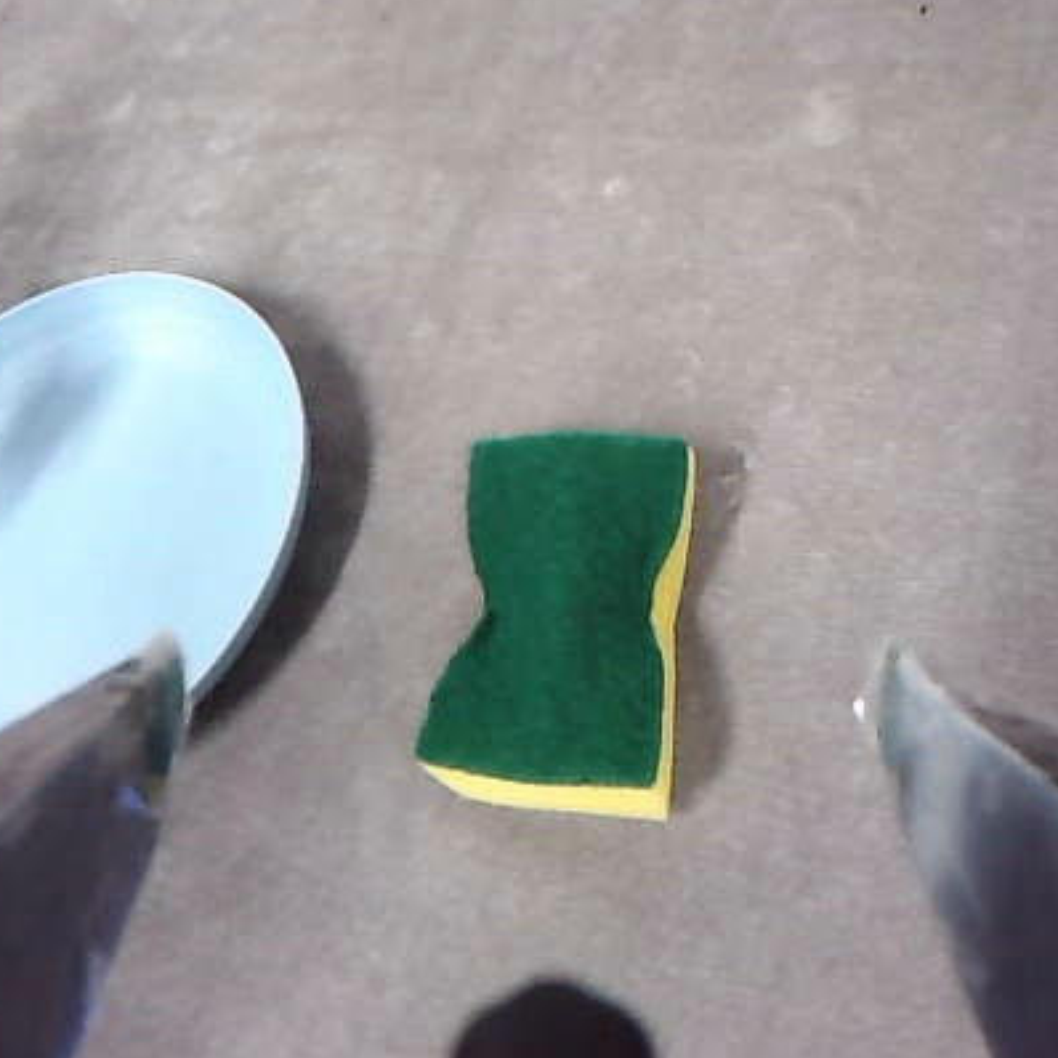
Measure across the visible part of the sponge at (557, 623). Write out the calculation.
Physical size ≈ 10.6 cm
Edges: (541, 808), (575, 432)
Size in the image = sqrt((575 - 541)^2 + (808 - 432)^2) = 378 px
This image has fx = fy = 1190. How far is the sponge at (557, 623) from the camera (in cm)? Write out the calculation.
Distance from the camera = focal length * physical size / size in the image = 1190 * 10.6 / 378 = 33.4 cm
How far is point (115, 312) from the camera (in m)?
0.466
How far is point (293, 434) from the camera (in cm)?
39.9
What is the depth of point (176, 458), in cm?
43.5
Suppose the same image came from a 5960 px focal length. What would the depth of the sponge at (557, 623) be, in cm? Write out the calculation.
Distance from the camera = focal length * physical size / size in the image = 5960 * 10.6 / 378 = 167.1 cm
